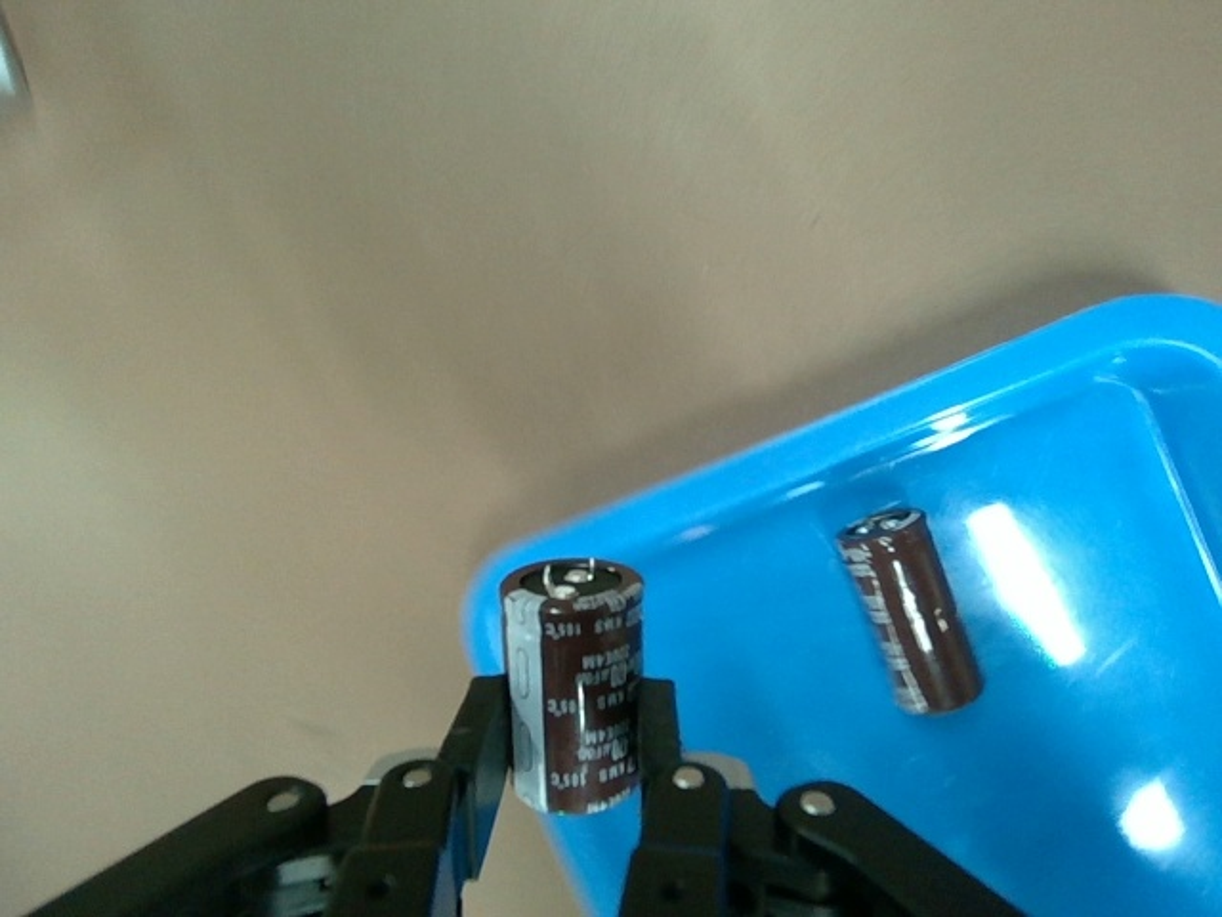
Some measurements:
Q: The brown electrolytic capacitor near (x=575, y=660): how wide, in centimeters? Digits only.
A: 2.5
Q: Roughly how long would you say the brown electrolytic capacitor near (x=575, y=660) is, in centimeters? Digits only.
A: 5.2
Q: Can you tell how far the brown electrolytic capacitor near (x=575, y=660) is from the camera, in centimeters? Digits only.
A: 14.3
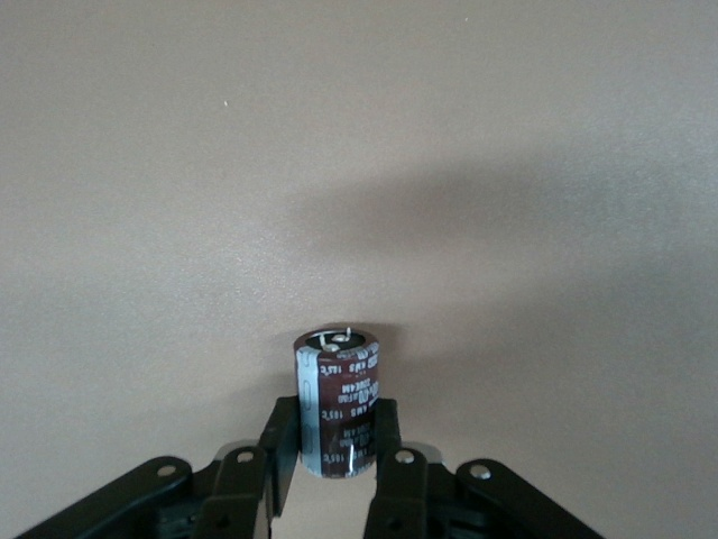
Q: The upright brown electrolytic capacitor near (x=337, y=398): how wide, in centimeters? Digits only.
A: 2.6
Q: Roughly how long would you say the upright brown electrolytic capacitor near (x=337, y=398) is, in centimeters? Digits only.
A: 5.3
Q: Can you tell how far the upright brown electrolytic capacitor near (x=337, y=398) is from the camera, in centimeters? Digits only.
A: 14.5
